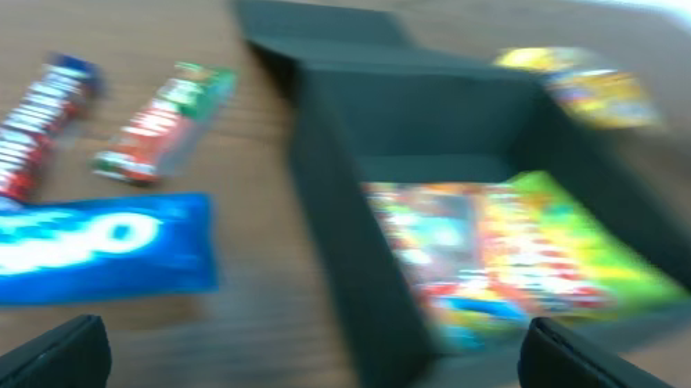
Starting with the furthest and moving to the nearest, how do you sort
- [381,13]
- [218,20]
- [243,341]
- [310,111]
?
[381,13] → [218,20] → [310,111] → [243,341]

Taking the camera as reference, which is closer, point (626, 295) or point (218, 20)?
point (626, 295)

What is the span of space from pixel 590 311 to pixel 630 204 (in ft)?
0.255

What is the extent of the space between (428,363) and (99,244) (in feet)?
0.499

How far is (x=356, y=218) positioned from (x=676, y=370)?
9.50 inches

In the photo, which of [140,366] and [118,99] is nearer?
[140,366]

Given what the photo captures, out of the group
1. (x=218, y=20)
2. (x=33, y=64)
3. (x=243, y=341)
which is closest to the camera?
(x=243, y=341)

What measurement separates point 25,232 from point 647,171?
0.521 m

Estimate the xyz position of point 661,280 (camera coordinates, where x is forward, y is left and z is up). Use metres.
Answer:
(0.277, -0.184, -0.050)

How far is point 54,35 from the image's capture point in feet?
1.113

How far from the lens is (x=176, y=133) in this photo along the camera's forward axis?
28.2cm

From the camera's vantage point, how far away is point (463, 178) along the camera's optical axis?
1.188 feet

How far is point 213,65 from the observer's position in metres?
0.373

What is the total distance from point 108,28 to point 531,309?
384mm

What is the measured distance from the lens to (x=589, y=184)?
1.056 ft

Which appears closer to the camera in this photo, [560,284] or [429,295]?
[429,295]

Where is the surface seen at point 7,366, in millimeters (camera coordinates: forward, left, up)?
(66, 52, -27)

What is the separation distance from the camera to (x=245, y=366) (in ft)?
0.721

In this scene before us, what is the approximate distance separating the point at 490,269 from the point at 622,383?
212mm

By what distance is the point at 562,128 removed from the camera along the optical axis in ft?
1.107

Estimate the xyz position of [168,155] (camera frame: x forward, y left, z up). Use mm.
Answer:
(282, 115, 25)

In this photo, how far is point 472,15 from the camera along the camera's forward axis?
61.3 centimetres

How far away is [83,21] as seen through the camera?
0.361 metres
